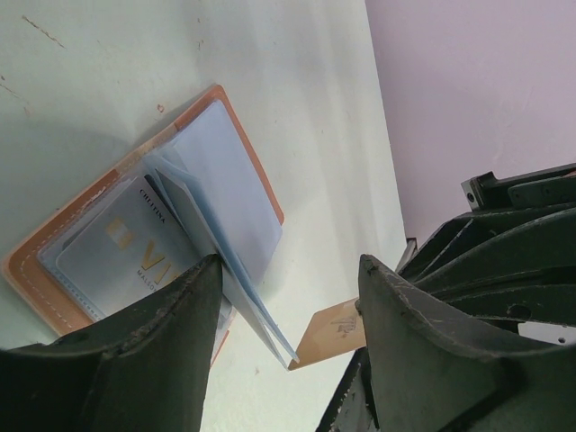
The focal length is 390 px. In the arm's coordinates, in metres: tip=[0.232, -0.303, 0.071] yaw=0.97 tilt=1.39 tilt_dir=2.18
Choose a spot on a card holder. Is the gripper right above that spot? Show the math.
Card holder: pixel (35, 283)
Going straight down, the gripper lands at: (162, 275)
Error right in the picture ≈ -0.055 m
Error up in the picture ≈ -0.010 m
Picture right, in the arm's axes = (cos(yaw), sin(yaw)) = (cos(0.97), sin(0.97)) = (0.565, 0.825)
Picture up, in the arm's axes = (-sin(yaw), cos(yaw)) = (-0.825, 0.565)
Move = error right * picture right + error up * picture up = -0.055 * (0.565, 0.825) + (-0.010) * (-0.825, 0.565) = (-0.023, -0.051) m
New position = tip + move = (0.232, -0.303) + (-0.023, -0.051) = (0.209, -0.354) m
Length of the move = sqrt((-0.023)^2 + (-0.051)^2) = 0.056 m
Lined up (within 0.02 m)? 0.056 >= 0.02, so no
